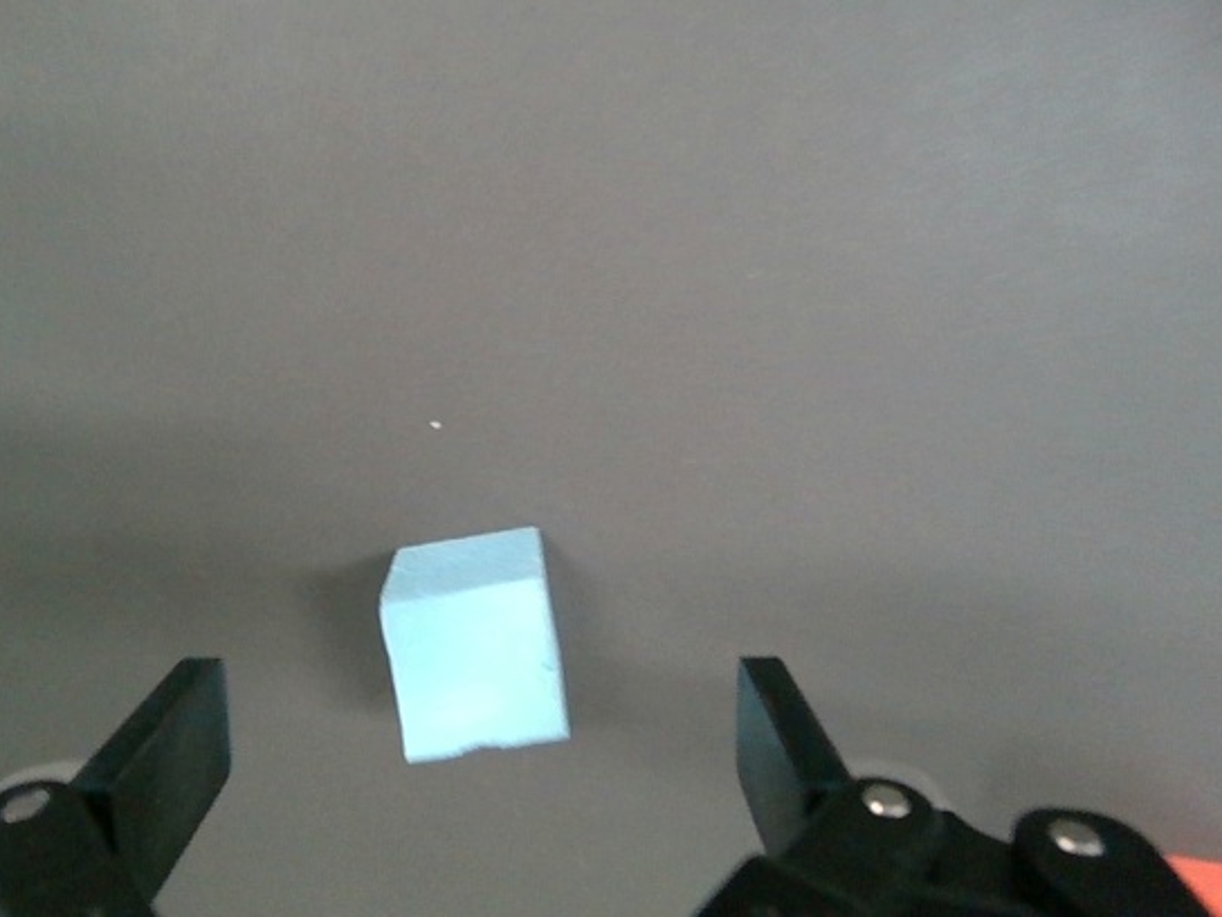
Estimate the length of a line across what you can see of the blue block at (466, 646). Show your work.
Real span: about 5.7 cm
Endpoints: (389, 659), (553, 632)
Span in the image = sqrt((553 - 389)^2 + (659 - 632)^2) = 166 px
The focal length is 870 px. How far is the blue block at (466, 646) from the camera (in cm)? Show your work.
Depth = focal length * real span / span in the image = 870 * 5.7 / 166 = 29.9 cm
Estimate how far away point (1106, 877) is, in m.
0.09
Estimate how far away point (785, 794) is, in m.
0.12
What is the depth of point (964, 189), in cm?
34.8
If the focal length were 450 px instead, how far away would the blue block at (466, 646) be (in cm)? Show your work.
Depth = focal length * real span / span in the image = 450 * 5.7 / 166 = 15.5 cm
